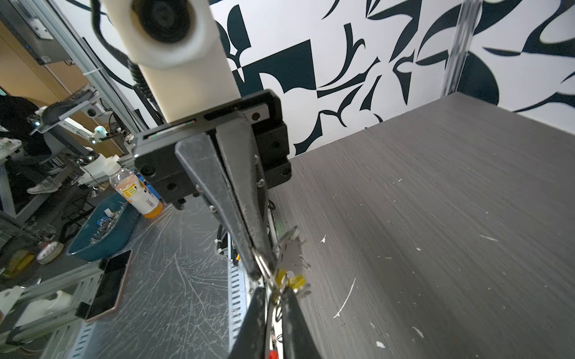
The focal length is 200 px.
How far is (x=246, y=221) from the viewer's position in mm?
97

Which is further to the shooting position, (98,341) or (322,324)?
(98,341)

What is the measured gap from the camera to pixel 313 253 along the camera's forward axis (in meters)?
0.441

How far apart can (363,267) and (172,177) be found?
0.387 m

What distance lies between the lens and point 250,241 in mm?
95

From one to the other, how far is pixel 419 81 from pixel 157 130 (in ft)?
2.870

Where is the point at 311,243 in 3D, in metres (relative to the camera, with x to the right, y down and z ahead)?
(0.085, 0.132, 0.459)

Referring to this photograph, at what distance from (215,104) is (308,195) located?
0.452 metres

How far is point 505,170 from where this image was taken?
44.3 centimetres

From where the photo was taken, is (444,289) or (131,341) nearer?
(444,289)

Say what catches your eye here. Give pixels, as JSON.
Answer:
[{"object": "yellow tag", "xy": [296, 281]}, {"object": "silver key", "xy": [290, 251]}, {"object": "red tag", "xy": [273, 354]}, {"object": "keyring", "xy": [266, 268]}]

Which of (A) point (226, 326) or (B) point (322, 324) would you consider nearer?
(B) point (322, 324)

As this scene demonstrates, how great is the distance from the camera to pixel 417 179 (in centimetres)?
49.4

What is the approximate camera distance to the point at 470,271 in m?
0.339

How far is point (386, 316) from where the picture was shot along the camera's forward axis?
330mm

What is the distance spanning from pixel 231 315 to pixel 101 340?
0.309 metres

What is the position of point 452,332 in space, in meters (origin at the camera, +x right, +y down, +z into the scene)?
(0.264, 0.208, 0.295)

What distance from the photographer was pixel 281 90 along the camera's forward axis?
631 mm
